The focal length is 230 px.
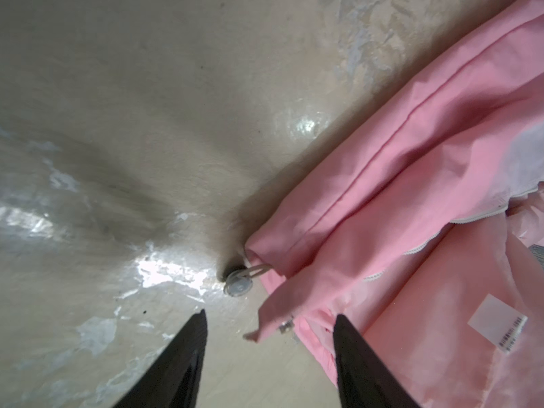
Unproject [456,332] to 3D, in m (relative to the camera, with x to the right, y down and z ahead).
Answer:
(0.182, 0.118, 0.232)

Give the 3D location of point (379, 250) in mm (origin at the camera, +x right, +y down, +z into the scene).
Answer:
(59, 24, 128)

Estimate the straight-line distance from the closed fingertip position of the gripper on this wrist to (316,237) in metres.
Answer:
0.06

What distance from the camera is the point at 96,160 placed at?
85 millimetres

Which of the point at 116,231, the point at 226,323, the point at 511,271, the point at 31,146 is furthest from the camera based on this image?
the point at 511,271

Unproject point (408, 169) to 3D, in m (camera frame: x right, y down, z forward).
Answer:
(0.096, -0.023, 0.161)

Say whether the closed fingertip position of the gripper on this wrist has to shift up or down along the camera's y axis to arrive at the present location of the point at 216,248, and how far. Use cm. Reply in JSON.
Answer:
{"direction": "up", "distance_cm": 2.5}

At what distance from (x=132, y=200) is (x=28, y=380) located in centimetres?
8.8

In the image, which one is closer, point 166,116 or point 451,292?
point 166,116

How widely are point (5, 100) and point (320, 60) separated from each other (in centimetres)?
12.7

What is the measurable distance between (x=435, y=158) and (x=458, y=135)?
3.1 cm

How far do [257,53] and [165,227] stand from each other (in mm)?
87

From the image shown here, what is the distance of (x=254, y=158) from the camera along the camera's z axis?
0.12 metres

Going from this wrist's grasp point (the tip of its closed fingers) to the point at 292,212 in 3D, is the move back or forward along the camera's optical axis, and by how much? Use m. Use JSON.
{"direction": "forward", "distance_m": 0.030}

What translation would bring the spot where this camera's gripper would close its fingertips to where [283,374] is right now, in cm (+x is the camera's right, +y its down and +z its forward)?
(1.2, 10.0, 12.2)

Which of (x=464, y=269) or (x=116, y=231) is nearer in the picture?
(x=116, y=231)

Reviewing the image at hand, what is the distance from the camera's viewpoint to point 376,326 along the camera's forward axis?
0.871ft

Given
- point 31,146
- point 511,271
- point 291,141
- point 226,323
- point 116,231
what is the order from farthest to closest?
point 511,271 → point 226,323 → point 291,141 → point 116,231 → point 31,146

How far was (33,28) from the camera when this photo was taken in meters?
0.07

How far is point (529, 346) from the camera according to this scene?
0.21 meters

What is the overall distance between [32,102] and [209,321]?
0.13m

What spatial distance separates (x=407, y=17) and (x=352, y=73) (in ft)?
0.18

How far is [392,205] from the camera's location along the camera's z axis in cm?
14.3

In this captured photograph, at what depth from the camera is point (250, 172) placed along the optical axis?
0.12m

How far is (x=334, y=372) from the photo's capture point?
0.27 m

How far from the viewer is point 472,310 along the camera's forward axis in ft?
0.77

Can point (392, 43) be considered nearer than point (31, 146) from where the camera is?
No
